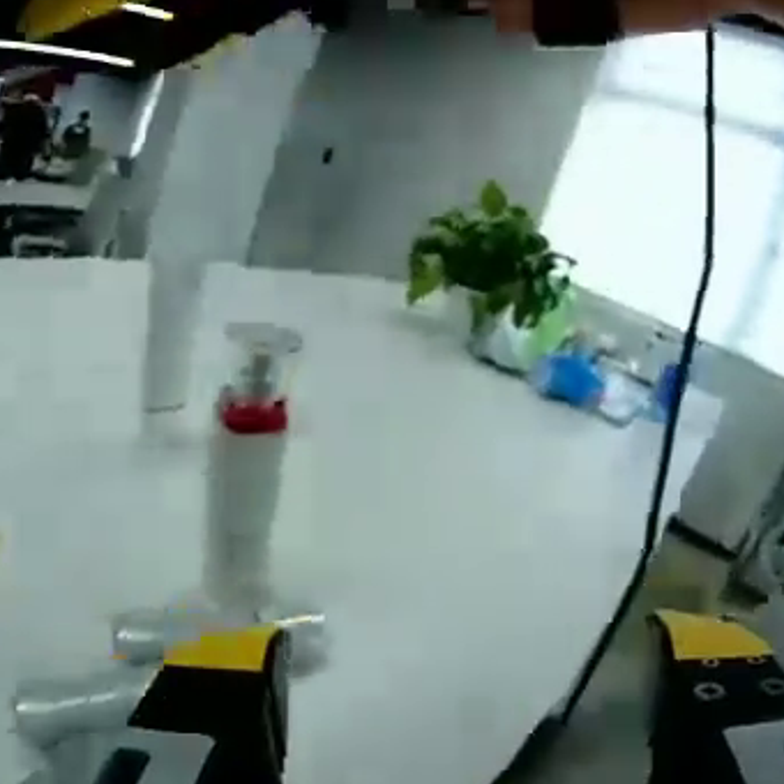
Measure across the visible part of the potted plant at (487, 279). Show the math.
Actual size ≈ 33.3 cm
Endpoints: (435, 220), (530, 326)
Size in the image = √((530 - 435)² + (326 - 220)²) = 142 px
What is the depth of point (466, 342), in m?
1.07
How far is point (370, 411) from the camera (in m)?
0.60
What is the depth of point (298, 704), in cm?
21.4
